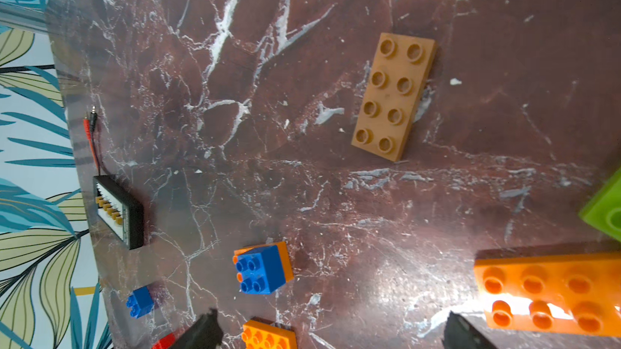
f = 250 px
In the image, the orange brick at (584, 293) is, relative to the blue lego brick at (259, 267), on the right.
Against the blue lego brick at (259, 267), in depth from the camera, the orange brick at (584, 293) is closer.
